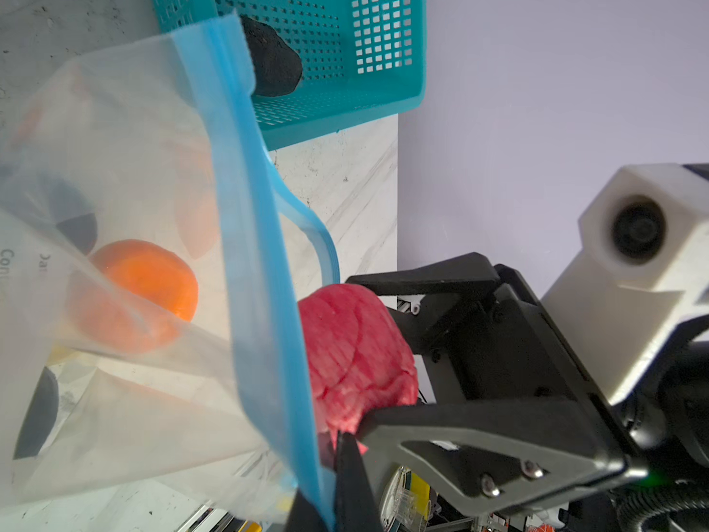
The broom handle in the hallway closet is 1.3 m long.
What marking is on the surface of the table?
Grey marble-like veins
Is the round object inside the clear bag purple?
No, it's orange.
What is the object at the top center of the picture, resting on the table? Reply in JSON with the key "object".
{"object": "plastic basket"}
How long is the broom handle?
1.3 m
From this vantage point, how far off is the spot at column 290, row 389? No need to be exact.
73 mm.
